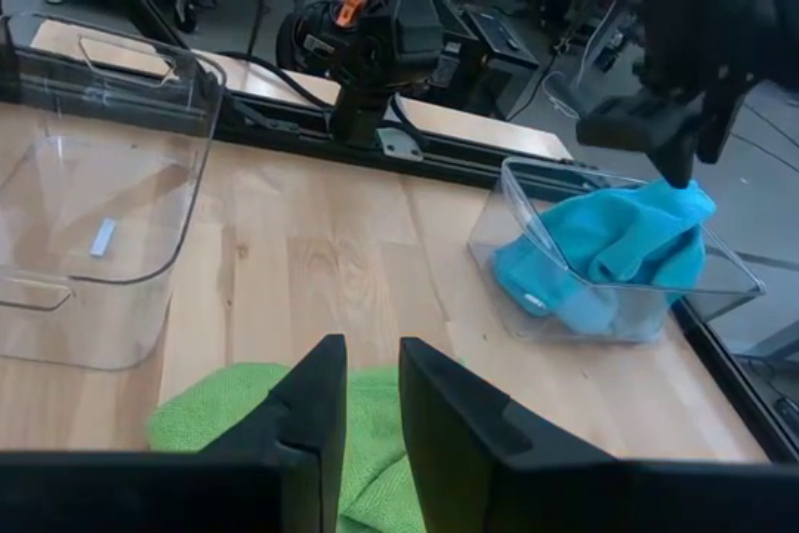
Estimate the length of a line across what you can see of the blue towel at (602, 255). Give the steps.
Physical span ≈ 13.2 cm
Endpoints: (599, 334), (605, 190)
Span in the image = √((605 − 599)² + (334 − 190)²) = 144 px
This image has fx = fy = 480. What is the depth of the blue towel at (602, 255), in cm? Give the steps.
Depth = focal length × physical span ÷ span in the image = 480 × 13.2 ÷ 144 = 44.0 cm
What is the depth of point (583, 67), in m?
3.281
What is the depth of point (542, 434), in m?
0.063
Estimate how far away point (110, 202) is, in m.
0.401
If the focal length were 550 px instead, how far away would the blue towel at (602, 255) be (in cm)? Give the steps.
Depth = focal length × physical span ÷ span in the image = 550 × 13.2 ÷ 144 = 50.4 cm
